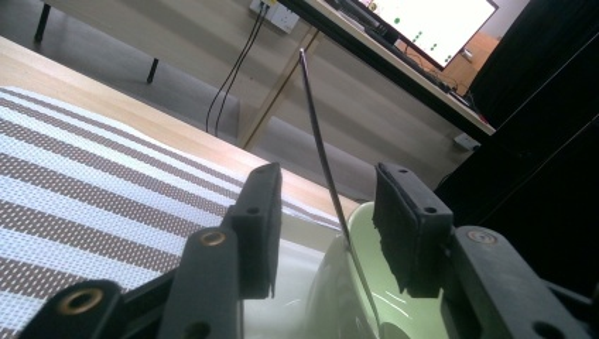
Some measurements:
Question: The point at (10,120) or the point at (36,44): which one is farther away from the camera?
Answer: the point at (36,44)

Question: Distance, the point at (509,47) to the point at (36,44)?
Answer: ~234 cm

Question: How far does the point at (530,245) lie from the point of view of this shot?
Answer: ~117 cm

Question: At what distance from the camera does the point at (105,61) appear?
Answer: ~138 cm

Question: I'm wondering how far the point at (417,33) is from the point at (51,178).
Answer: ~175 cm

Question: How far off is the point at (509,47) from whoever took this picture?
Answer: ~176 cm

